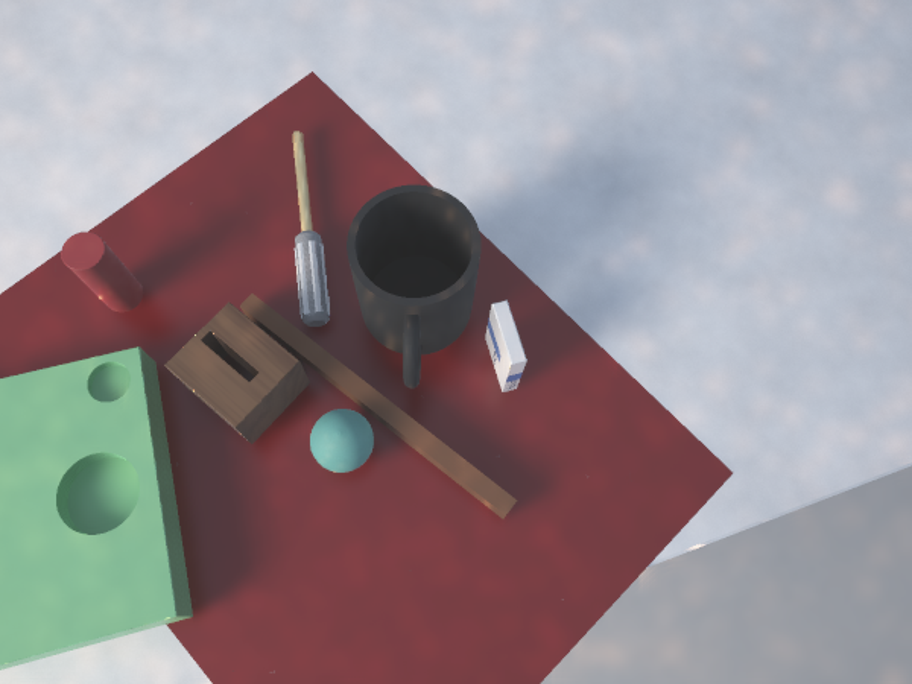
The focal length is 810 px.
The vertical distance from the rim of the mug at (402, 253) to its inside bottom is 90 mm.
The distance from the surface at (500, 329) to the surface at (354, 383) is 105 mm.
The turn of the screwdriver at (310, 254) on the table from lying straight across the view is 81°.
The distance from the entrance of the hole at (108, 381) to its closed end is 8 mm.
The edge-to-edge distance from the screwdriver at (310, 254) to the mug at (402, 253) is 21 mm.
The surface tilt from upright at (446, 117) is 90°.
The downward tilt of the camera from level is 71°.
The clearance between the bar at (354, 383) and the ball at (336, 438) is 7 mm.
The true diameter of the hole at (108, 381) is 26 mm.
